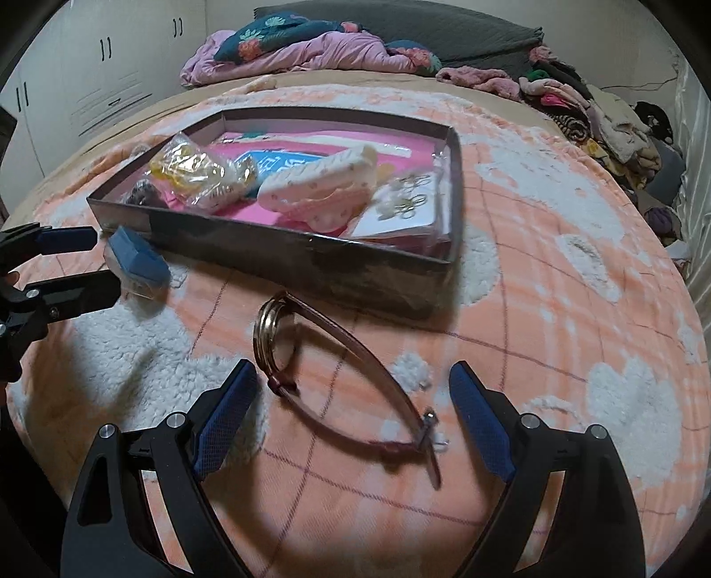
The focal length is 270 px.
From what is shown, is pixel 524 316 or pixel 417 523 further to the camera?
pixel 524 316

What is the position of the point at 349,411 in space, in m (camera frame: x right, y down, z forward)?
(-0.002, 0.049, 0.105)

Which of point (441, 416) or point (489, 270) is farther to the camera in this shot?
point (489, 270)

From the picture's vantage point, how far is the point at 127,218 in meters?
0.14

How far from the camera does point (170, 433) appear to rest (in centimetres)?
6.0

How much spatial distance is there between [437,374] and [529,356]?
5.1 cm

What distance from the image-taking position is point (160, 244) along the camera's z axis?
0.505 ft

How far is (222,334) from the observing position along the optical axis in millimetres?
127

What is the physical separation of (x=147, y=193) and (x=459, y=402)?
229 millimetres

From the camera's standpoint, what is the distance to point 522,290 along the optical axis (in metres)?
0.14

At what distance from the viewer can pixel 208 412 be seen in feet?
0.24

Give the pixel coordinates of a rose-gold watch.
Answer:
(273, 338)

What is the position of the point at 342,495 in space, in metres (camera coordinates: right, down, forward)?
(-0.004, 0.077, 0.082)

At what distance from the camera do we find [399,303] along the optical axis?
0.414ft

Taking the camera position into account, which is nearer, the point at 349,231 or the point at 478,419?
the point at 478,419

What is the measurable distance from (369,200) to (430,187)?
0.04 metres

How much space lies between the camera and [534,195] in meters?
0.23

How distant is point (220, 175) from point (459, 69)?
4.713 ft
